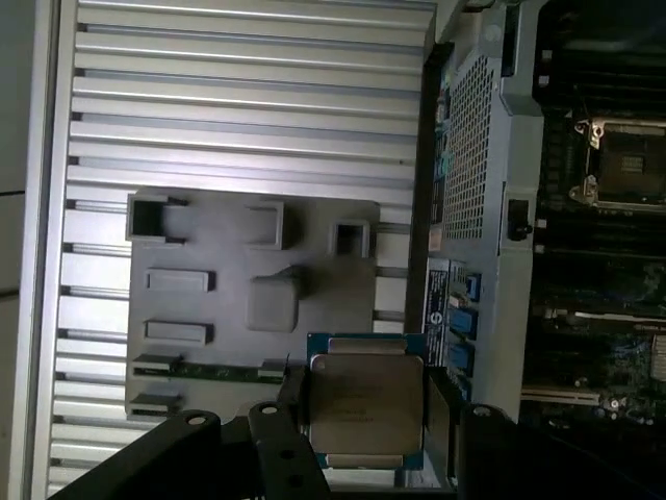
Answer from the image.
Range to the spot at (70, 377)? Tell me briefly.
About 379 millimeters from the camera.
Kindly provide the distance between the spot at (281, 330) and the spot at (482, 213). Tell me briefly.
It's about 129 millimeters.
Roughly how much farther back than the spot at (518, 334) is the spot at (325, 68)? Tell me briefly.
The spot at (325, 68) sits 170 millimeters further back.
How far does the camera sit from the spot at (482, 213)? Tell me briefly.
Roughly 228 millimeters from the viewpoint.
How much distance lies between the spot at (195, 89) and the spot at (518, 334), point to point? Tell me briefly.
approx 333 millimeters
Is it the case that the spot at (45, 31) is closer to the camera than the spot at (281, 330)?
no
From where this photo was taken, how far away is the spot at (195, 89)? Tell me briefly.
Roughly 369 millimeters from the viewpoint.
